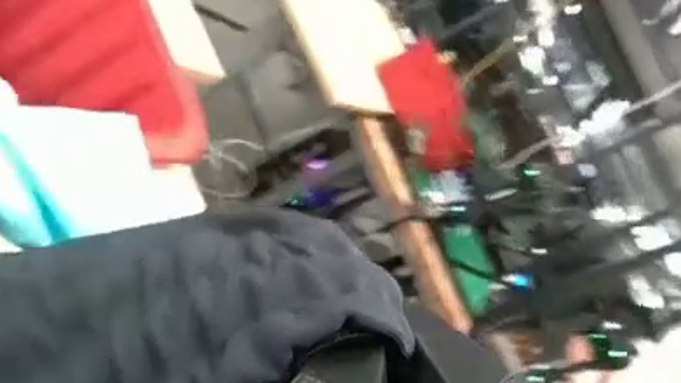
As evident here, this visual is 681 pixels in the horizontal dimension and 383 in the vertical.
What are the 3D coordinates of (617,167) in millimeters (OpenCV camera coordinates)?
(1702, -141, 3476)

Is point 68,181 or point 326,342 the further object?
point 68,181

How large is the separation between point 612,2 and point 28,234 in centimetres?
394.1

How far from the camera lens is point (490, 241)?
1864mm

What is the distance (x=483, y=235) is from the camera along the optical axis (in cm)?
185.9

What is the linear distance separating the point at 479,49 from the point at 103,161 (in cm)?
368.2

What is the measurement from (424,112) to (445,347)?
1987 millimetres

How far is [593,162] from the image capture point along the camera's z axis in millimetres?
3507

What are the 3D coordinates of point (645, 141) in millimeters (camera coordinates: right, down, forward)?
(1863, -300, 3465)

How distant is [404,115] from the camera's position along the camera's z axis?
203.0 cm

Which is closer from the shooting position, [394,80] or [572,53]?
[394,80]

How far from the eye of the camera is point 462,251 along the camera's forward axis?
1.83 m

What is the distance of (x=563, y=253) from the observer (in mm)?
1852

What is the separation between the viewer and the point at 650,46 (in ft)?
11.35

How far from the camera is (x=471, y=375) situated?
7.2cm

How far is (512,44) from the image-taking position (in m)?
3.65

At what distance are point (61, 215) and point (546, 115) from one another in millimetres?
3686

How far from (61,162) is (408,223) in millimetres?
1485

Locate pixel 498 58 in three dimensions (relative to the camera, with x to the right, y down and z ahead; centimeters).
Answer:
(100.2, -83.8, 363.4)

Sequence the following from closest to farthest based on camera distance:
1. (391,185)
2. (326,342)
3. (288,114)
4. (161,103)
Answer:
(326,342) → (161,103) → (391,185) → (288,114)

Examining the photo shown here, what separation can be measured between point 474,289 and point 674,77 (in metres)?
2.46

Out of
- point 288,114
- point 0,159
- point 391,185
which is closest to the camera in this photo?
point 0,159

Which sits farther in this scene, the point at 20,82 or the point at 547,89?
the point at 547,89
